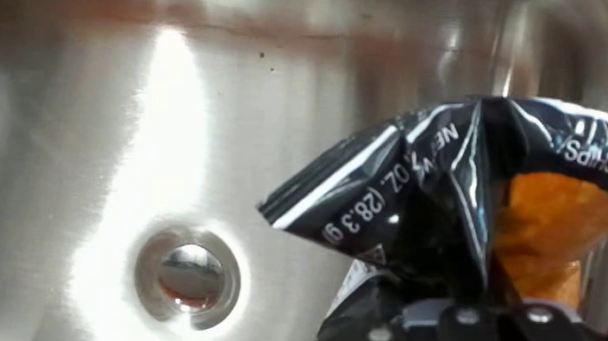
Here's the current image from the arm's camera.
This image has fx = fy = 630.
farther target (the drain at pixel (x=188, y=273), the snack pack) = the drain
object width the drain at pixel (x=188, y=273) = 2.5 inches
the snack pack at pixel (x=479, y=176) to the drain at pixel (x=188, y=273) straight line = 10.5 inches
